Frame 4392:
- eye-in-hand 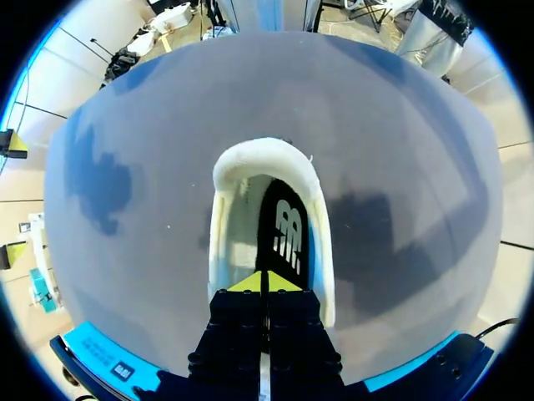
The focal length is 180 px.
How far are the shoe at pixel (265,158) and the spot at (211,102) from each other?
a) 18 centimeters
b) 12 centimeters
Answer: a
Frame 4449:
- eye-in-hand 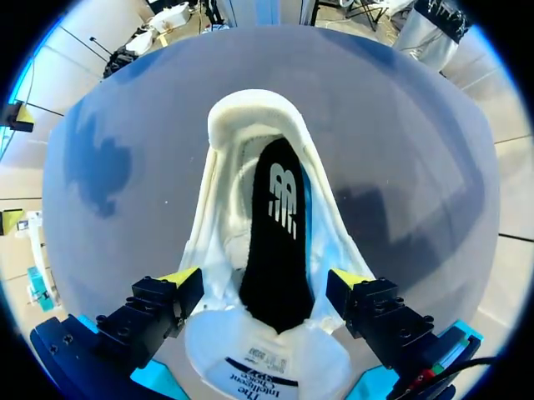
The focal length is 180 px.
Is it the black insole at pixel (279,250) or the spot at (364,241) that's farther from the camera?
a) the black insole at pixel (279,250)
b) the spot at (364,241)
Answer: b
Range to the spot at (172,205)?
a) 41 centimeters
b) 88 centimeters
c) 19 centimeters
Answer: c
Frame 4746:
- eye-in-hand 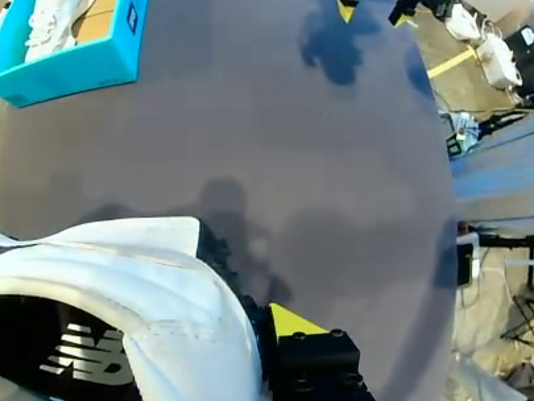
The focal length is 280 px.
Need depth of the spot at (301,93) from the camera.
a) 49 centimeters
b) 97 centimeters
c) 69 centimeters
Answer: a
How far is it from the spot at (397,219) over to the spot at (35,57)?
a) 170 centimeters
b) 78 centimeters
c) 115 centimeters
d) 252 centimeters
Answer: b
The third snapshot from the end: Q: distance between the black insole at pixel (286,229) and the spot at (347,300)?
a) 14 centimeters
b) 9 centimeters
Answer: a
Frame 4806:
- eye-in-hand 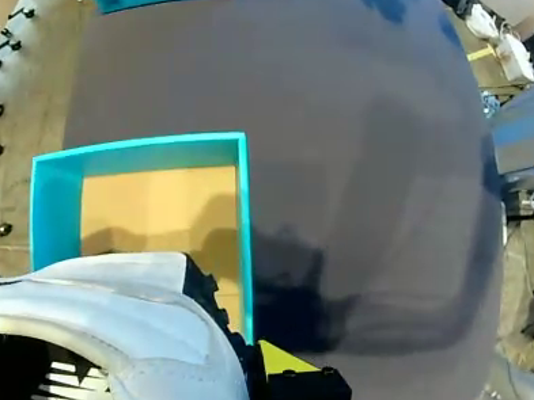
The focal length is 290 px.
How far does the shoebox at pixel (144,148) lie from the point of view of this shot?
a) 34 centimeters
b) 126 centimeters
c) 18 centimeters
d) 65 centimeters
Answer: a
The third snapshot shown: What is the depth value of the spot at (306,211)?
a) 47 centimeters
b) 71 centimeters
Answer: a
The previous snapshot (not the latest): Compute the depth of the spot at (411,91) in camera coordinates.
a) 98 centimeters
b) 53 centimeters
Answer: b
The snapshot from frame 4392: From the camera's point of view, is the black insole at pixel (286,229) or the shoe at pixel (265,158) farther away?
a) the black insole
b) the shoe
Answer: a
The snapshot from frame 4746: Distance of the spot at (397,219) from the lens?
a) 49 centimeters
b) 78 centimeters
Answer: a
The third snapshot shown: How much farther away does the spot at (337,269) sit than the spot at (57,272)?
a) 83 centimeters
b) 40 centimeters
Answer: b
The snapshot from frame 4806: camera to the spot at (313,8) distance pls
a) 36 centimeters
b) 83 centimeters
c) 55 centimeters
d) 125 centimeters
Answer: c
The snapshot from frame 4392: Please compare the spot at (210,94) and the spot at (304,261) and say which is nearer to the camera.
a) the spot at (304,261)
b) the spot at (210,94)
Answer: a
